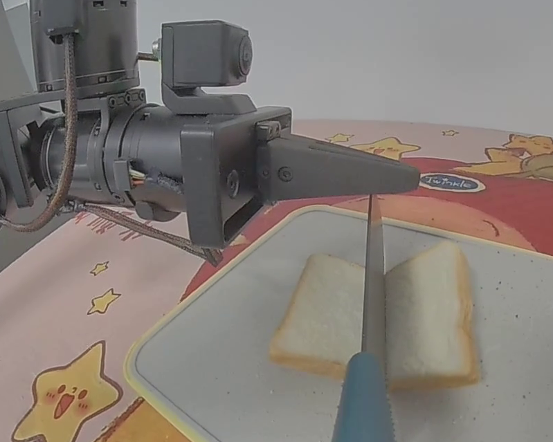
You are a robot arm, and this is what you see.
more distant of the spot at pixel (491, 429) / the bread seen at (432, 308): bread seen at (432, 308)
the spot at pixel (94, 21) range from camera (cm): 16.4
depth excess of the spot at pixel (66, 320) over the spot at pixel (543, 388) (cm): 16.3
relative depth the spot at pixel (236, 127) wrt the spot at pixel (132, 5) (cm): -2.5
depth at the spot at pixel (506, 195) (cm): 26.4
